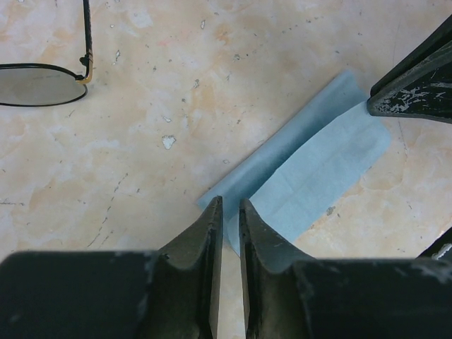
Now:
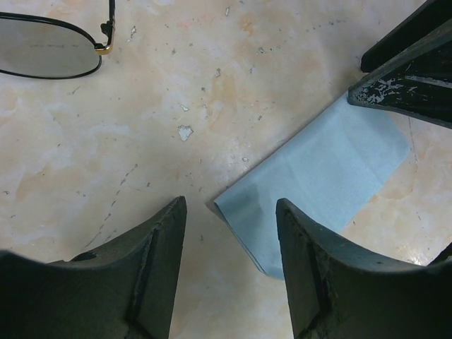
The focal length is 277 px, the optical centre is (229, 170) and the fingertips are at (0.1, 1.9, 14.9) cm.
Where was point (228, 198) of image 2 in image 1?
[209, 198]
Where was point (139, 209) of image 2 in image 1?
[131, 212]
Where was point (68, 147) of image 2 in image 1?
[68, 163]
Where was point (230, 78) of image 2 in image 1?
[208, 87]
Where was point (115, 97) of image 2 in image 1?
[105, 115]
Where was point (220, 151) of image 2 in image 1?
[202, 156]
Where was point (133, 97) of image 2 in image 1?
[120, 114]
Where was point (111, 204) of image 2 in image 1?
[107, 209]
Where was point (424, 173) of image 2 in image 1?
[414, 162]
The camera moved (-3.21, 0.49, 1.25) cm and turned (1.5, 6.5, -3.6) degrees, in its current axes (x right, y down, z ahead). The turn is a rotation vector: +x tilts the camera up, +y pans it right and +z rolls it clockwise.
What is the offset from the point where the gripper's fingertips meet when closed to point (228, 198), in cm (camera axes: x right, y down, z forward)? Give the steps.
Match in image 1: (209, 198)
Lens distortion: small
With the camera's turn undone = (209, 198) rotated by (-1.5, -6.5, 3.6) degrees = (175, 203)
Shift in x = 175 - 228 = -53 px
Pixels from centre = 175 - 229 = -54 px
Depth = (focal length · move right - pixels from centre · move ahead) / shift = (277 · (-3.21) - (-54) · 1.25) / (-53) = (-889.17 - (-67.5)) / (-53) = -821.67 / (-53) = 15.5 cm
Right of the camera = (x - centre x) · depth / focal length = (228 - 229) · 15.5 / 277 = -0.1 cm
Down from the camera = (y - centre y) · depth / focal length = (198 - 170) · 15.5 / 277 = 1.6 cm
Offset = (right, down, depth) - fingertips = (-0.1, 1.6, 15.5) - (0.1, 1.9, 14.9) = (-0.2, -0.3, 0.6) cm
Is that point where the fingertips would close? maybe
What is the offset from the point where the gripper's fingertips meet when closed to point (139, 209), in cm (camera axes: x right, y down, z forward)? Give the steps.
Match in image 1: (131, 212)
Lens distortion: small
With the camera's turn undone = (131, 212) rotated by (-1.5, -6.5, 3.6) degrees = (91, 214)
Shift in x = 91 - 139 = -48 px
Pixels from centre = 91 - 229 = -138 px
Depth = (focal length · move right - pixels from centre · move ahead) / shift = (277 · (-3.21) - (-138) · 1.25) / (-48) = (-889.17 - (-172.5)) / (-48) = -716.67 / (-48) = 14.9 cm
Right of the camera = (x - centre x) · depth / focal length = (139 - 229) · 14.9 / 277 = -4.8 cm
Down from the camera = (y - centre y) · depth / focal length = (209 - 170) · 14.9 / 277 = 2.1 cm
Offset = (right, down, depth) - fingertips = (-4.8, 2.1, 14.9) - (0.1, 1.9, 14.9) = (-4.9, 0.2, 0.0) cm
Is that point where the fingertips would close? maybe
